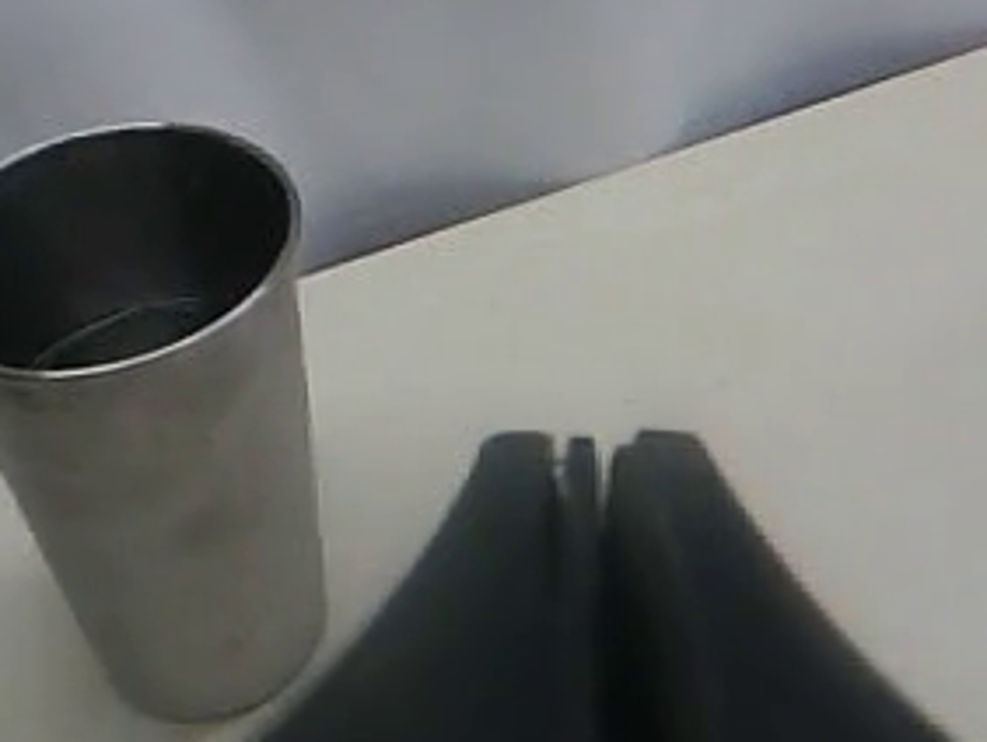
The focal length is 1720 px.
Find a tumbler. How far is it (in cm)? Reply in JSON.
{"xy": [138, 407], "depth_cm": 38.0}
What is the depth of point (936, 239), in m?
0.609
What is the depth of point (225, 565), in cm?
42.5
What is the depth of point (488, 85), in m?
0.611
